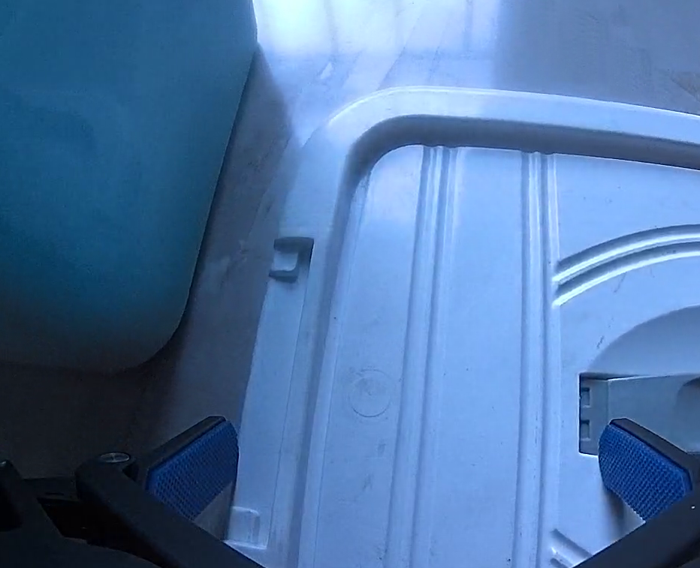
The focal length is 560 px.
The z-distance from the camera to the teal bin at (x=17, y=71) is 0.10 m.
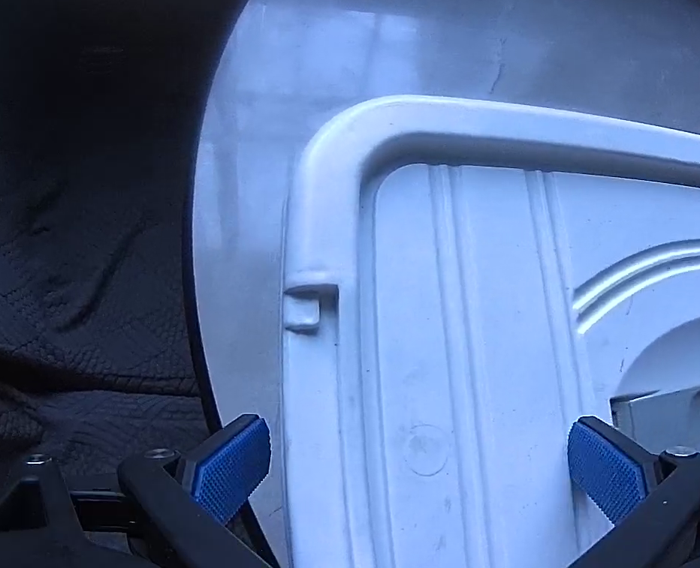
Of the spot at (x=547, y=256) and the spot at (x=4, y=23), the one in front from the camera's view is the spot at (x=547, y=256).
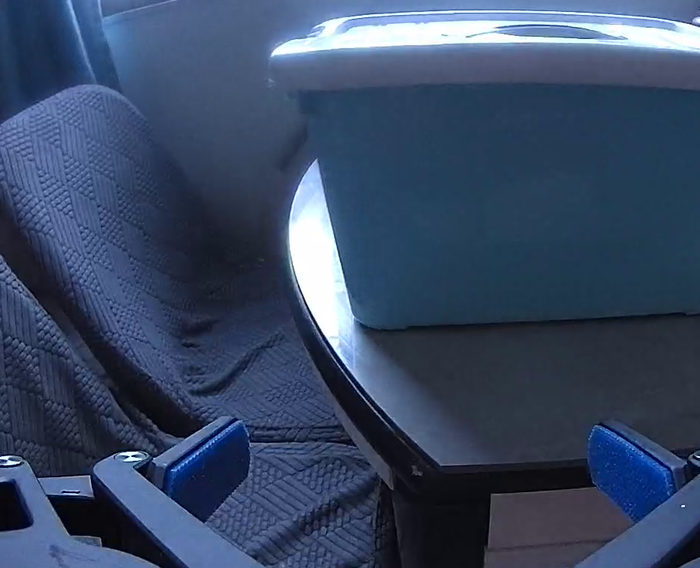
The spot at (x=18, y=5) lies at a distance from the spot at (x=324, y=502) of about 1.02 m.
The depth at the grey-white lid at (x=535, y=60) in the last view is 0.25 m.
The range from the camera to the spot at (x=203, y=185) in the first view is 0.20 m.
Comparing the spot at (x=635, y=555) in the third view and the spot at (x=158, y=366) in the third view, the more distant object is the spot at (x=158, y=366) in the third view.
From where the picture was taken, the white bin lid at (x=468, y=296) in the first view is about 0.15 m away.
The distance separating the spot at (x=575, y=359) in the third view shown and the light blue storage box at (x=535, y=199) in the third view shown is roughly 0.11 m.
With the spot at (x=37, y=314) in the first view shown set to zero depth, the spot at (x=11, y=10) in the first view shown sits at -0.05 m.
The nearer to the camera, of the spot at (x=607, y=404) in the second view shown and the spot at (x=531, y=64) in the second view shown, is the spot at (x=607, y=404) in the second view shown.
